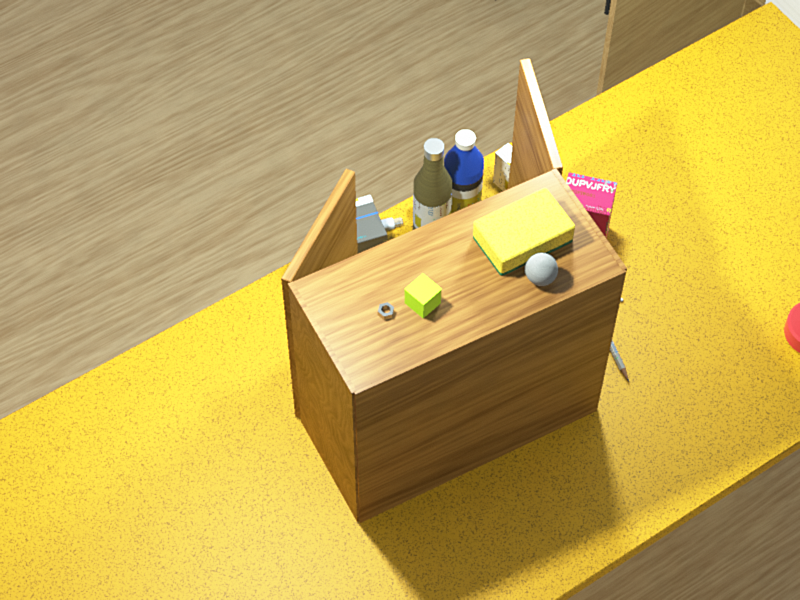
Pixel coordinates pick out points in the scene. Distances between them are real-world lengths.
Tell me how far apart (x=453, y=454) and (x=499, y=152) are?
0.550 metres

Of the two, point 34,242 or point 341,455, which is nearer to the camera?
point 341,455

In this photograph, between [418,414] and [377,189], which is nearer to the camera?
[418,414]

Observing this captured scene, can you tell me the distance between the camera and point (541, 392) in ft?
7.919

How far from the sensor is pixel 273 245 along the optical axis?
140.71 inches

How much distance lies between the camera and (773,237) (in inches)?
107.77

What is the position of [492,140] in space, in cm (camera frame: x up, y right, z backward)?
(35.0, 20.3, -372.6)

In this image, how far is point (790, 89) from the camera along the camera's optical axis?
2.903 m

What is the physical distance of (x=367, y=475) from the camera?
2.348 metres

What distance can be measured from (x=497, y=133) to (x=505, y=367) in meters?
1.517

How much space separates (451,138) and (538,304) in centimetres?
155.8

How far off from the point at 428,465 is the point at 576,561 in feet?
0.834

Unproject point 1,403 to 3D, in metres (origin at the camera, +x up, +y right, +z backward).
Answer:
(-0.206, -0.792, -3.368)

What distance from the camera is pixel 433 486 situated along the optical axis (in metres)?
2.489

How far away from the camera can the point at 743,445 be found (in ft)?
8.316

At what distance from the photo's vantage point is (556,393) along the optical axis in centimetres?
244.2

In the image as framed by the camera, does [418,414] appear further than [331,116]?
No

